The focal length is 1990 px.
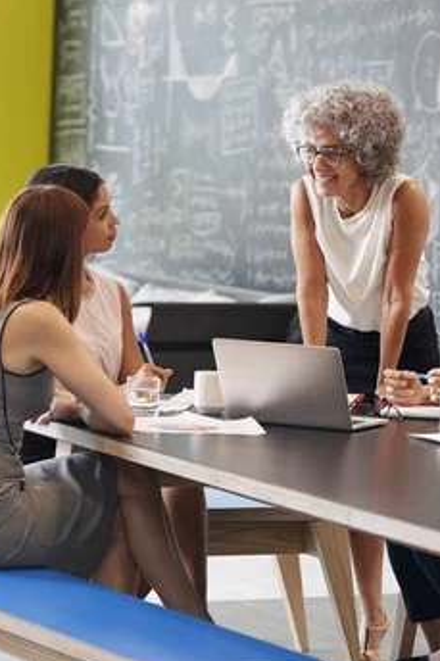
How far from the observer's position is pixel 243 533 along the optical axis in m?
4.85

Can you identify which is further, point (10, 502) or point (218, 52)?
point (218, 52)

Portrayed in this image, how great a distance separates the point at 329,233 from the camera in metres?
5.40

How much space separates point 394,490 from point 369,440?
71 centimetres

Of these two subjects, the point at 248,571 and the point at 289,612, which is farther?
the point at 248,571

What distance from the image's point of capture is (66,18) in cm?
1201

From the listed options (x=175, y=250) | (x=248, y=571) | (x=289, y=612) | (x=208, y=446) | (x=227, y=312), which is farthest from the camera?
(x=175, y=250)

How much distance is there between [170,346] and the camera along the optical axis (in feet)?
29.1

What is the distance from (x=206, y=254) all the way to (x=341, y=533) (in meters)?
5.74

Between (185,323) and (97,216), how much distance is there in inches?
163

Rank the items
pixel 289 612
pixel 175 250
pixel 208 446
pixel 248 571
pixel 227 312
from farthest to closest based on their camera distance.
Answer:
pixel 175 250 > pixel 227 312 > pixel 248 571 > pixel 289 612 > pixel 208 446

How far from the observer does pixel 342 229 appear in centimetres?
540

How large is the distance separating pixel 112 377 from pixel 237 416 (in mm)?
579

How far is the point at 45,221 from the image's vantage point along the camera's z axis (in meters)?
4.15

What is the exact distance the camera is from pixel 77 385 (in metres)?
4.04

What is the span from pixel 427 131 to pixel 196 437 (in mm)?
4609

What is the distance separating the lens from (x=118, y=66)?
11452 mm

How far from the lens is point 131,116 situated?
37.0 ft

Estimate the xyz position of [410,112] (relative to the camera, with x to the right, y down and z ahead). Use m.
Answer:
(0.82, -0.94, 8.59)

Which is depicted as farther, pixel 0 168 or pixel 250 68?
pixel 0 168

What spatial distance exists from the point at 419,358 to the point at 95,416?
159 centimetres

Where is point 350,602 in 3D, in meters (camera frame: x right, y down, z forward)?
(0.33, 0.68, 5.00)

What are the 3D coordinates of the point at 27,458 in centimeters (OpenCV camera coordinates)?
(-47, 31, 486)
